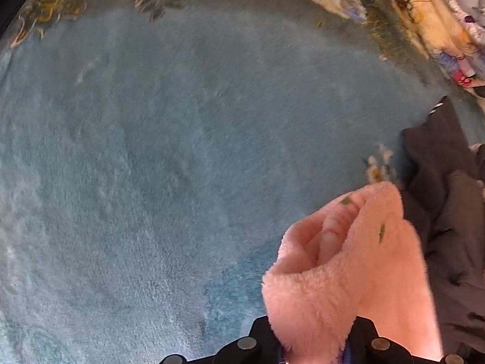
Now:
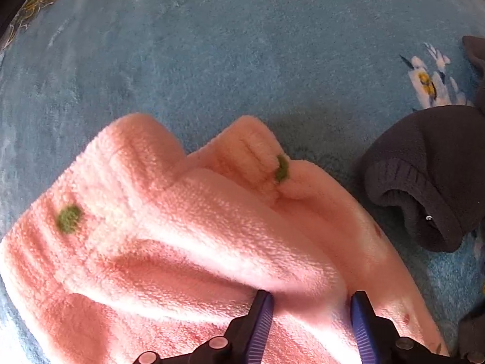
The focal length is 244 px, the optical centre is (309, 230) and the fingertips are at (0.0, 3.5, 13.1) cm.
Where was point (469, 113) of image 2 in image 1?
[406, 198]
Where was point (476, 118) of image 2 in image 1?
[410, 201]
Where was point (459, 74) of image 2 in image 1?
[398, 163]
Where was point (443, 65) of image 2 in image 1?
[388, 158]
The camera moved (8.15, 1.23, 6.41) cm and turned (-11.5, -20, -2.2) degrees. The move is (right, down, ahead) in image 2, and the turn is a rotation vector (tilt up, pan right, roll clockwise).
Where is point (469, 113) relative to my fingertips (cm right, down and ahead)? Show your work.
In image 1: (406, 198)
Lens distortion: too large to triangulate
Depth by eye ~ 15.2 cm
Right of the camera ~ 13.2 cm
Down from the camera ~ -9.7 cm
Offset = (right, down, depth) - fingertips = (13.2, -9.7, 15.2) - (0.0, 3.5, 13.1) = (13.2, -13.2, 2.1) cm
Would closing now pinch that exact spot? no
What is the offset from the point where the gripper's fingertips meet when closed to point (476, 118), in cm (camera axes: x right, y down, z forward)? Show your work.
In image 1: (410, 201)
Lens distortion: too large to triangulate
Depth by eye ~ 15.2 cm
Right of the camera ~ 13.8 cm
Down from the camera ~ -9.3 cm
Offset = (right, down, depth) - fingertips = (13.8, -9.3, 15.2) - (0.0, 3.5, 13.1) = (13.8, -12.8, 2.1) cm
Would closing now pinch that exact spot? no
